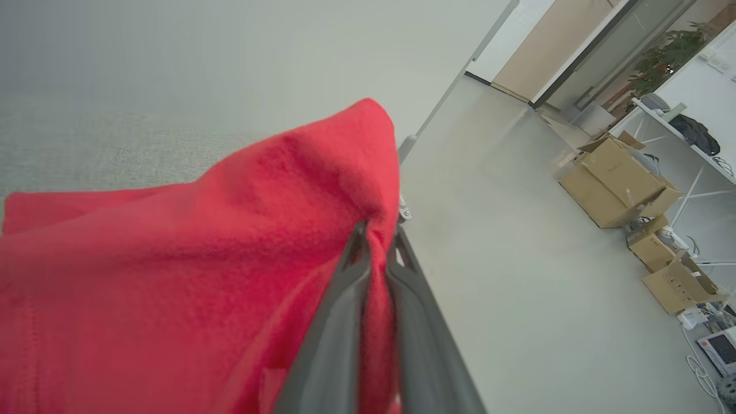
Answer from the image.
The spot at (184, 18) or the spot at (398, 52), which one's closer?
Answer:
the spot at (184, 18)
What is the Euclidean distance between the spot at (184, 18) and the spot at (310, 29)?
Answer:
21.2 cm
What depth does the camera see the spot at (176, 20) at?
Answer:
45.1 cm
What distance is the spot at (365, 27) from the camera at?
Answer:
57.6 cm
How far does the camera sit from the spot at (112, 57)?
Answer:
45.2 cm
From this vantage point, how far off is the spot at (310, 29)?
Answer:
53.8 cm
So how far away from us is the spot at (294, 15) in this picture?
Answer:
51.1 cm
